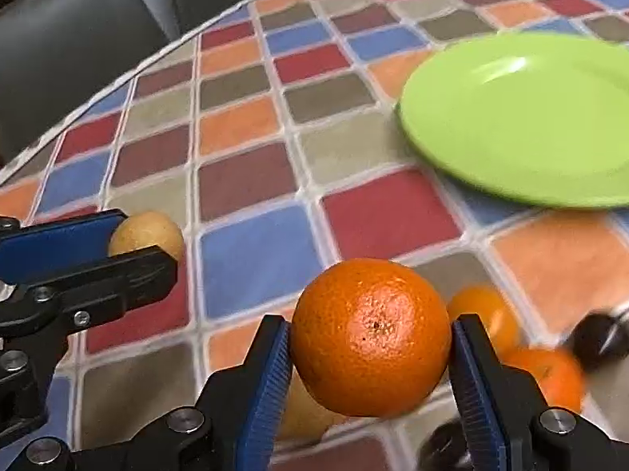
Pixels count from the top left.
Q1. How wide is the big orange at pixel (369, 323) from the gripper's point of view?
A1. 3.7 cm

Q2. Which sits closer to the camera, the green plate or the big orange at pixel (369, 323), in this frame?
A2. the big orange

